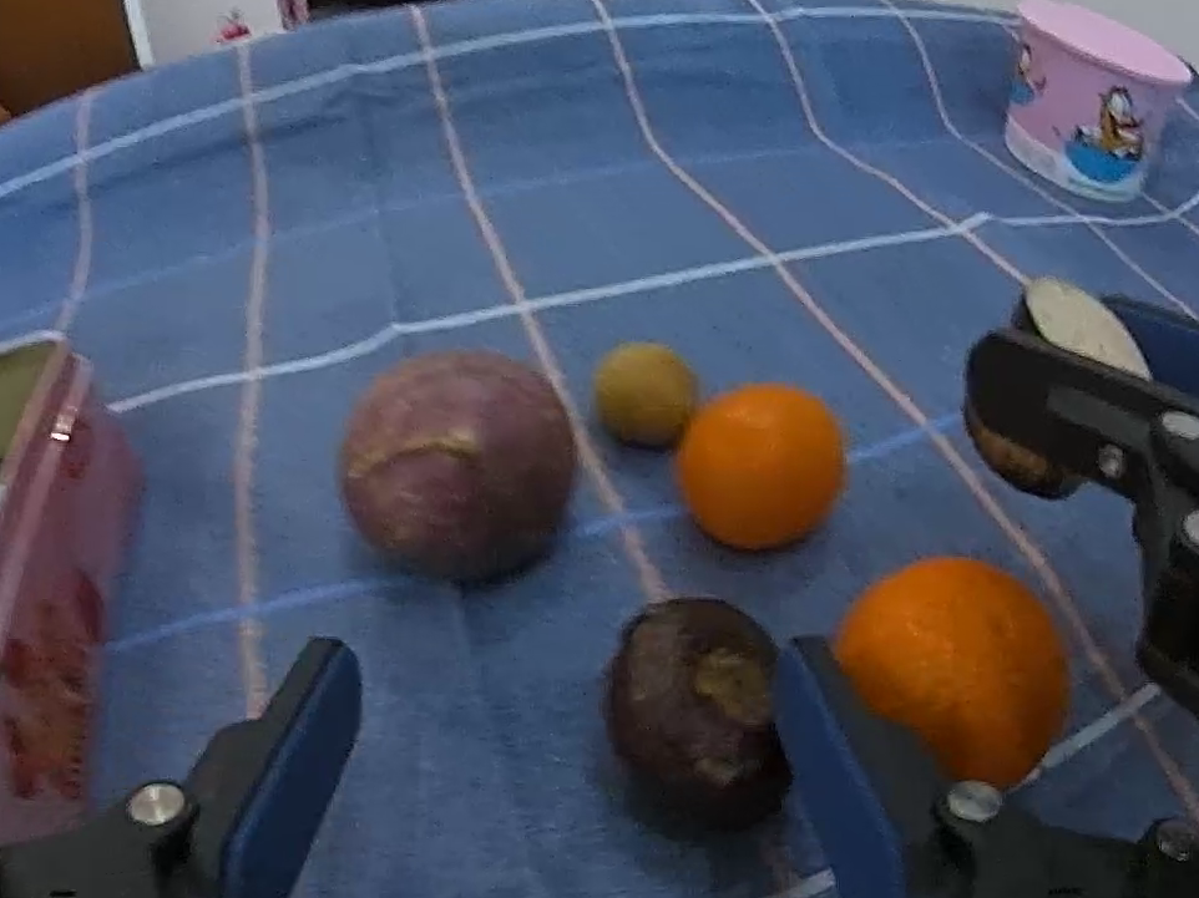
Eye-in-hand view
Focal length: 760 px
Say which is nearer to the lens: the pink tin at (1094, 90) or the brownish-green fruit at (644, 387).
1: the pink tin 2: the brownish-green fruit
2

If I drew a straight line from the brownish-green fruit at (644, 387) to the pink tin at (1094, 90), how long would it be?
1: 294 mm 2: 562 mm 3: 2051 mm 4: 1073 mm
1

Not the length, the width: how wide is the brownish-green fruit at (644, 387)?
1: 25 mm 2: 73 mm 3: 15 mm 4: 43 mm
1

